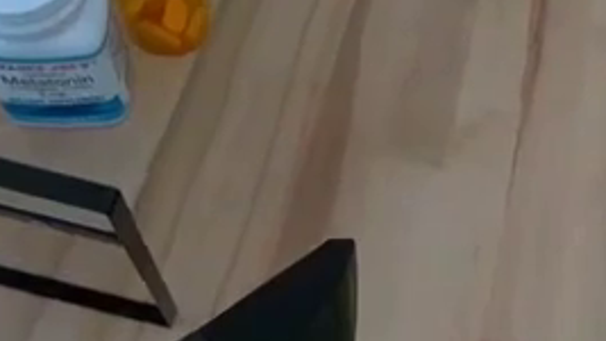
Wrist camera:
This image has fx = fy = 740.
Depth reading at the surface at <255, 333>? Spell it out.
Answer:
Eight centimetres.
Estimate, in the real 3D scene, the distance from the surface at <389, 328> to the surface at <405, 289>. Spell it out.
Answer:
Three centimetres.
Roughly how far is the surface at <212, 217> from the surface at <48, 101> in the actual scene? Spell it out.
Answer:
Eighteen centimetres.
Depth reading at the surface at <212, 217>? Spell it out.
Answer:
Forty-eight centimetres.
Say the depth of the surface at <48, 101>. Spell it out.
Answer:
Thirty-one centimetres.
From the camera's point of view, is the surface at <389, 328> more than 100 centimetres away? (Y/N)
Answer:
N.
